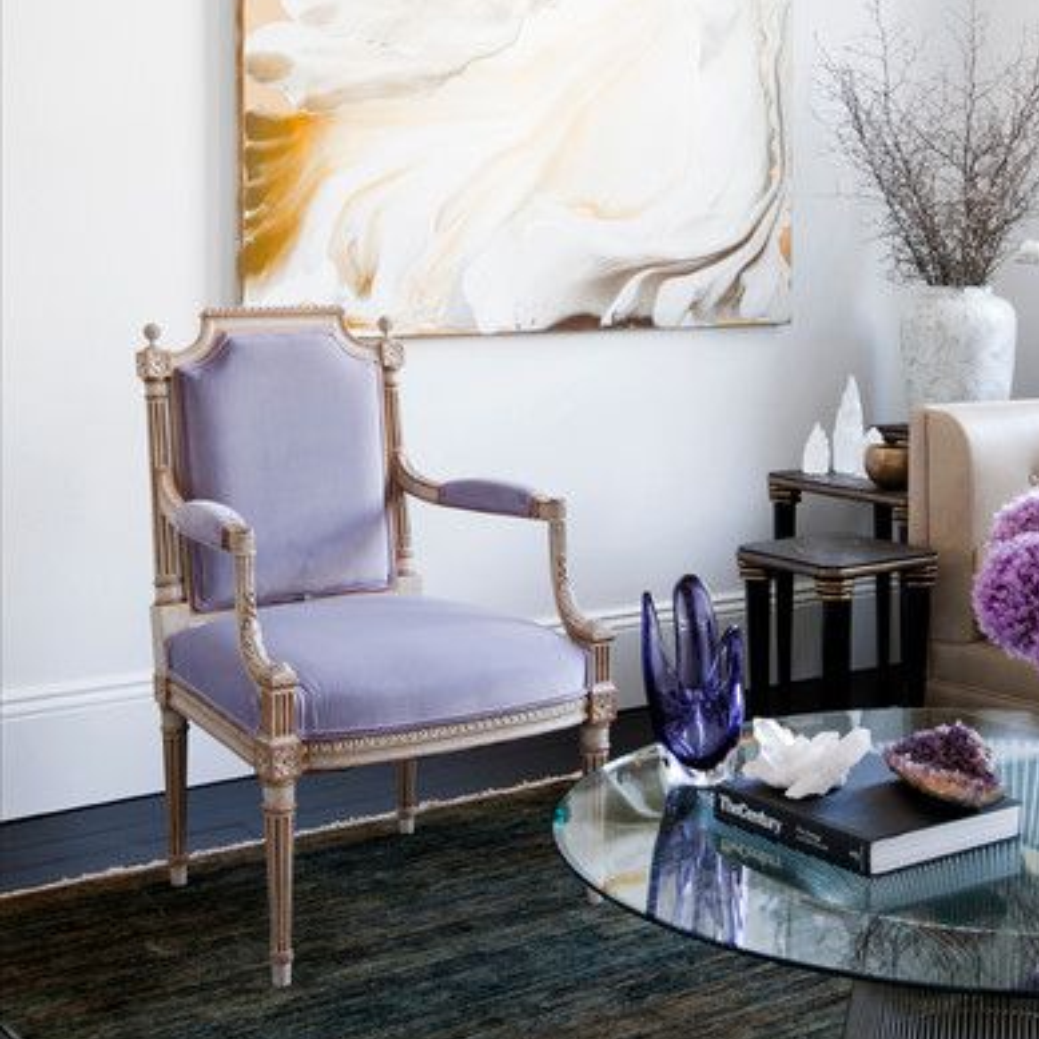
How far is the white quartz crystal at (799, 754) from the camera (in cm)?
234.6
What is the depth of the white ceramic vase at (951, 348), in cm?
462.9
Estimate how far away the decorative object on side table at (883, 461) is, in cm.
444.5
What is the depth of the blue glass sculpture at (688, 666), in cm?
255.9
